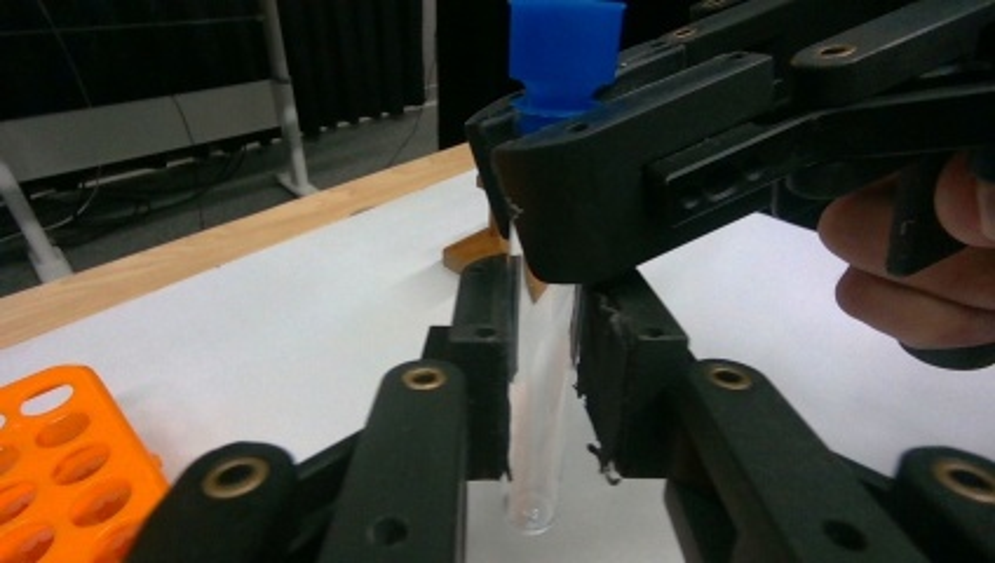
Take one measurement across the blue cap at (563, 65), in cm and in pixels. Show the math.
True size: about 1.4 cm
Edge pixels: (510, 65), (616, 65)
Size in pixels = 616 - 510 = 106 px
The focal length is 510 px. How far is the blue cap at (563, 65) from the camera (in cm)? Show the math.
Depth = focal length * true size / size in pixels = 510 * 1.4 / 106 = 6.7 cm
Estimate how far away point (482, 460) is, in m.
0.083
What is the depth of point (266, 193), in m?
1.843
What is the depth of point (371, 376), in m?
0.294
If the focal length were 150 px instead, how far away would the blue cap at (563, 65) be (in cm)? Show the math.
Depth = focal length * true size / size in pixels = 150 * 1.4 / 106 = 2.0 cm
